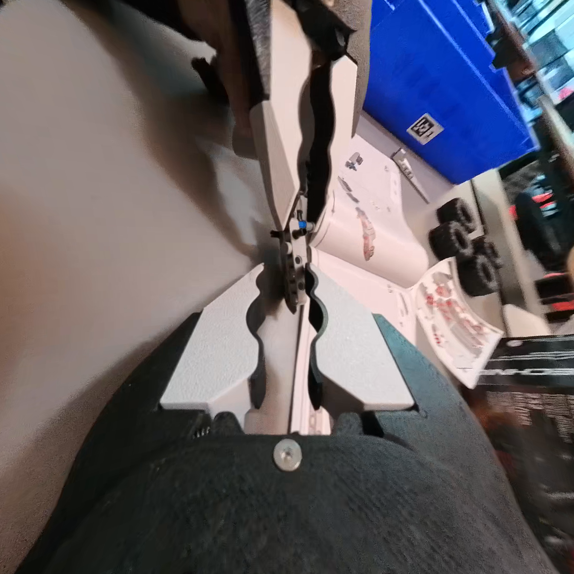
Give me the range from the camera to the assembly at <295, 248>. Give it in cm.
The depth is 15.0 cm.

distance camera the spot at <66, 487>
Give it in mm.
It's 48 mm away.

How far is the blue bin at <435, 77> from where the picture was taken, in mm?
285 mm or so.

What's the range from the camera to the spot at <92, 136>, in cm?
Around 14.3 cm.

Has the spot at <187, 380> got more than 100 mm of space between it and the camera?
no

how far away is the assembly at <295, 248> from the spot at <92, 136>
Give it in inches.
approx 5.4 in

